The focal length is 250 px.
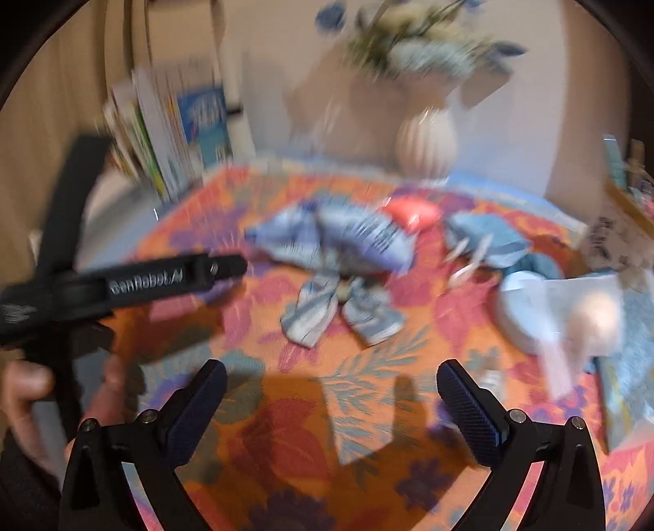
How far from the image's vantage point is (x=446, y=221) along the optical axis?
0.748 ft

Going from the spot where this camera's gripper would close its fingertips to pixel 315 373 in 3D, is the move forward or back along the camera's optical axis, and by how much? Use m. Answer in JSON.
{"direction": "forward", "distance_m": 0.021}

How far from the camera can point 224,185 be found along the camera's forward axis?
36.7 centimetres

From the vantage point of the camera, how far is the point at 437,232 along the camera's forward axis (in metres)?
0.24

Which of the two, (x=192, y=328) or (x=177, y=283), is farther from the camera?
(x=192, y=328)

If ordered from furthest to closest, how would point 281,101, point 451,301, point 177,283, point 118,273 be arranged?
point 281,101 → point 451,301 → point 177,283 → point 118,273

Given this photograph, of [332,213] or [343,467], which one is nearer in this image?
[343,467]

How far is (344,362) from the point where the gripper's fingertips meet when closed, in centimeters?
2.7

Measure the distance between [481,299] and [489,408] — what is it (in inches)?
5.22

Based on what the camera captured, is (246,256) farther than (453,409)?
Yes

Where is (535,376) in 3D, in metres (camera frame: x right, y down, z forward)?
(0.143, 0.061, 0.124)

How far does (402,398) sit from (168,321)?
7.59 inches

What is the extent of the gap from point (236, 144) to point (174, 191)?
0.16 m

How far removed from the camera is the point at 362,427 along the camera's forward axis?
4.86 inches

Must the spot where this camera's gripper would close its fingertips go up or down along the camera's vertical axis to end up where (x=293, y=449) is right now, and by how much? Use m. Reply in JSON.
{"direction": "down", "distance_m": 0.051}

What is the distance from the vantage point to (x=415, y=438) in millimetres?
115

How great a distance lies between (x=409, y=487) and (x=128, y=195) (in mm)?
578

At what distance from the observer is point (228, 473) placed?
0.11 m

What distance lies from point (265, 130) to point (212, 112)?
0.430ft

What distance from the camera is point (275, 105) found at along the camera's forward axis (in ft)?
1.34

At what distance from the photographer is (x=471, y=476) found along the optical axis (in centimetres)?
9.2

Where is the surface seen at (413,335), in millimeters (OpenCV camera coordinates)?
(57, 31, 162)

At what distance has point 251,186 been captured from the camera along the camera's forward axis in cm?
35.8

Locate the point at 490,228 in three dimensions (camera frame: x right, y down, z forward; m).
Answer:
(0.148, -0.056, 0.194)

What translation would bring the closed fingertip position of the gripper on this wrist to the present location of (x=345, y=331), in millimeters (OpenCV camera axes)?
(9, -8, 40)

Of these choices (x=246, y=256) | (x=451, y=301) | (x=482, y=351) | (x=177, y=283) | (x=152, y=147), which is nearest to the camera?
(x=177, y=283)

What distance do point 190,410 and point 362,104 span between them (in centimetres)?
48.2
